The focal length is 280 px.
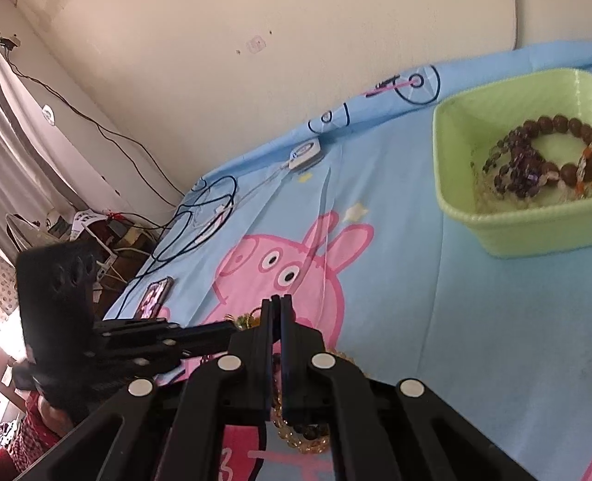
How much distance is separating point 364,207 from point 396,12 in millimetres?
287

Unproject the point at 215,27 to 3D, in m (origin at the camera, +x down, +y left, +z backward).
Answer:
(-0.381, 0.135, -0.385)

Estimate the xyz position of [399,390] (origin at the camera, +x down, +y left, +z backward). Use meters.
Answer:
(0.041, -0.029, -0.066)

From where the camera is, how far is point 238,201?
51.2cm

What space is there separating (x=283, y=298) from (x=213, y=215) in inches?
18.28

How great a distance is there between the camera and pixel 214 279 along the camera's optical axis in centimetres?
35.4

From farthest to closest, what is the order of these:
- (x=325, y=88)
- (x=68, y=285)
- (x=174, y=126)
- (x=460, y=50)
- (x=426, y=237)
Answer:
(x=174, y=126) → (x=325, y=88) → (x=460, y=50) → (x=426, y=237) → (x=68, y=285)

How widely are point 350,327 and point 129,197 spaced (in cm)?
81.3

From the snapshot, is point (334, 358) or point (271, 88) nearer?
point (334, 358)

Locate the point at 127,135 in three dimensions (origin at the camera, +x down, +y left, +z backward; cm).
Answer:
(-32.5, 51.6, -72.3)

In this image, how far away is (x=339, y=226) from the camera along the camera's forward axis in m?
0.277

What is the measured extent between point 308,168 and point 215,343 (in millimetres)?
311

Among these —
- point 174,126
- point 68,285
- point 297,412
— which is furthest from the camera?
point 174,126

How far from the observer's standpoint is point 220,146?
62.7 cm

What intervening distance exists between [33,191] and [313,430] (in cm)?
221.8

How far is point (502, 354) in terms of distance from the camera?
111 mm

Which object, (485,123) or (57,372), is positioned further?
(485,123)

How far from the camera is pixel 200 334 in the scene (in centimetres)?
18.0

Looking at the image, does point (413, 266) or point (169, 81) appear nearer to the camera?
point (413, 266)

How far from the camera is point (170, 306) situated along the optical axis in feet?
1.238

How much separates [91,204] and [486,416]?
126.1 centimetres

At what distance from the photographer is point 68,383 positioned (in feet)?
0.353

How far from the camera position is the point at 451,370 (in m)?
0.125
